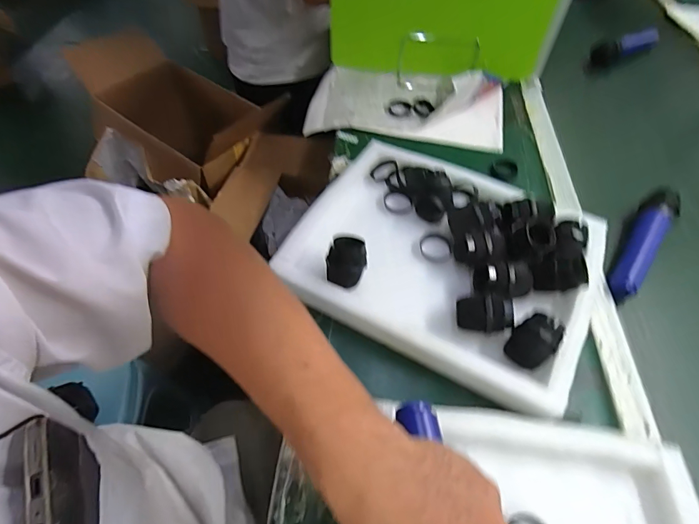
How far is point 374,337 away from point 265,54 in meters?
0.924

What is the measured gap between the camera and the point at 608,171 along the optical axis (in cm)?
94.2

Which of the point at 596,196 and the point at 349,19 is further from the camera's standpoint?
the point at 349,19

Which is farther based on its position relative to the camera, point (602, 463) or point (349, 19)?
point (349, 19)

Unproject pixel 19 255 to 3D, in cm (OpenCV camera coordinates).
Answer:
(-16.7, -0.3, 20.6)

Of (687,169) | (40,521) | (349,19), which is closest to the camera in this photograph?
(40,521)

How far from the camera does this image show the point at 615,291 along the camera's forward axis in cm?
54.5

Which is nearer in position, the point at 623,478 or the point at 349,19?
the point at 623,478

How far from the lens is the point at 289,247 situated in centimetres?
51.2

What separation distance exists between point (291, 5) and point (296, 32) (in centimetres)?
11.3

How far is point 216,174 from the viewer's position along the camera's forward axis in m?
1.003

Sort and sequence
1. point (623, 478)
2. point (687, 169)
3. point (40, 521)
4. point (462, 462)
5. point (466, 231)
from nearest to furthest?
point (40, 521) → point (462, 462) → point (623, 478) → point (466, 231) → point (687, 169)

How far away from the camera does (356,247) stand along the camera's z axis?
19.13 inches

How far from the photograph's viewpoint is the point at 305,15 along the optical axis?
1043 mm

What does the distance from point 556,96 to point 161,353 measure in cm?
108.1

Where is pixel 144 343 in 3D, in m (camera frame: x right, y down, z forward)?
(-0.142, 0.057, 0.283)

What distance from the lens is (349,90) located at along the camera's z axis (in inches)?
31.97

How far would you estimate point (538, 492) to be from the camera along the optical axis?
40.0 cm

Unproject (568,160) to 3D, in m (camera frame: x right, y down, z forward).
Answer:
(0.510, -0.237, 0.959)

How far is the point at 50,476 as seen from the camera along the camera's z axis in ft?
0.714

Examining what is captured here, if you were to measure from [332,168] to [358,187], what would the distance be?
9.2 cm

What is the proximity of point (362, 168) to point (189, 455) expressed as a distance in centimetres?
44.1

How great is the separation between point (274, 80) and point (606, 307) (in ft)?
3.166
